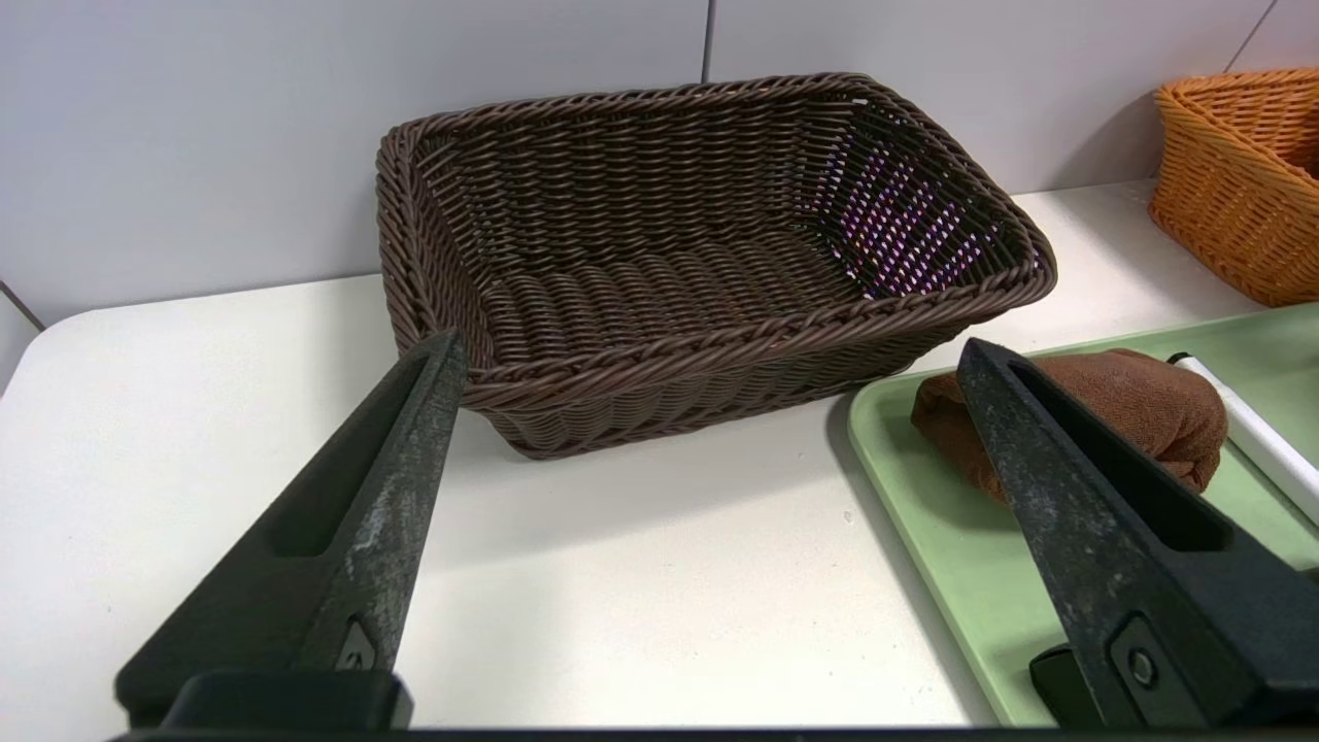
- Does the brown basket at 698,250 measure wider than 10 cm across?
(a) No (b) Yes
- b
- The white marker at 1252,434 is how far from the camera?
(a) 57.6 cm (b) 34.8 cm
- b
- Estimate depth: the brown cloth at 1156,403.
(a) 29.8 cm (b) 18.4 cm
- a
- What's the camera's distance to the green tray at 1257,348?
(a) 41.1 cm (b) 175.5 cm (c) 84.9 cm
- a
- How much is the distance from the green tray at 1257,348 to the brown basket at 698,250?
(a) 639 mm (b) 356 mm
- b
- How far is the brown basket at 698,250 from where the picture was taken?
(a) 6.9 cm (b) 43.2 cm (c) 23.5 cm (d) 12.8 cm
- b
